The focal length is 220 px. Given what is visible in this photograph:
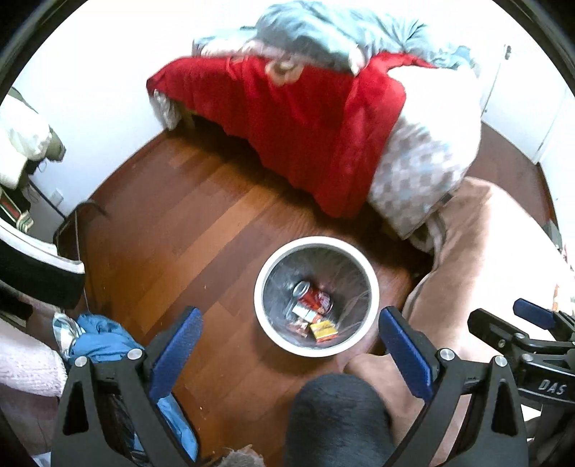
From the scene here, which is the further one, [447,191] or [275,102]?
[275,102]

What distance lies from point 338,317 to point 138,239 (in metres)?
0.86

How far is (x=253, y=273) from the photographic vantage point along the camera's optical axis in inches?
28.12

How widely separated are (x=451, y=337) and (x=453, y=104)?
0.65 m

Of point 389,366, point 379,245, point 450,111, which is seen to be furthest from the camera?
point 379,245

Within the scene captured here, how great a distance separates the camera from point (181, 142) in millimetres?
1161

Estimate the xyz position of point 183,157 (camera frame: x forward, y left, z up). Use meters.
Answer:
(1.077, 0.576, 0.424)

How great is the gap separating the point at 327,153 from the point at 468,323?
0.55m

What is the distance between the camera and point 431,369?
0.178ft

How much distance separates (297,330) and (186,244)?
1.738ft

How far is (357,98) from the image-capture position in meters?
0.43

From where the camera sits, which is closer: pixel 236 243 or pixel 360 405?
pixel 360 405

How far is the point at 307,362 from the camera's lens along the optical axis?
56.0 centimetres

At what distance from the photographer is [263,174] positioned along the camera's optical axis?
0.95 meters

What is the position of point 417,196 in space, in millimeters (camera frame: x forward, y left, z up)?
(464, -313, 93)

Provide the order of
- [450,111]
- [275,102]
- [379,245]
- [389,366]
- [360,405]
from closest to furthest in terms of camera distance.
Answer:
[360,405] → [389,366] → [450,111] → [275,102] → [379,245]

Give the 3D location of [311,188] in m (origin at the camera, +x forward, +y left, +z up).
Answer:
(0.735, -0.081, 0.154)

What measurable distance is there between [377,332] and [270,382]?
0.36 meters

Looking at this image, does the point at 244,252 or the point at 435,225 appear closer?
the point at 435,225

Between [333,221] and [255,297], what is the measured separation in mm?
485

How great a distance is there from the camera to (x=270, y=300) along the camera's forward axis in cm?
47.0

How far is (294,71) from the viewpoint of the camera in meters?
0.51

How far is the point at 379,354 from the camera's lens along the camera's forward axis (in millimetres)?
557
